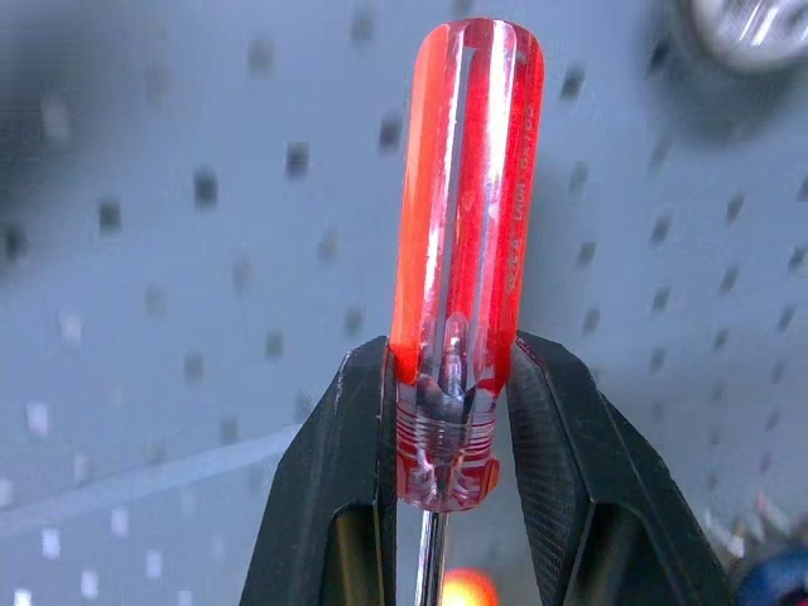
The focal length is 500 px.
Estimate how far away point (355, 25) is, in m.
0.12
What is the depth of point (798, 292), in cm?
18.3
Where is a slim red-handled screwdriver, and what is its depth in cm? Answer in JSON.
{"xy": [477, 81], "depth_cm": 8.1}
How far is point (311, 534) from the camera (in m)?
0.06
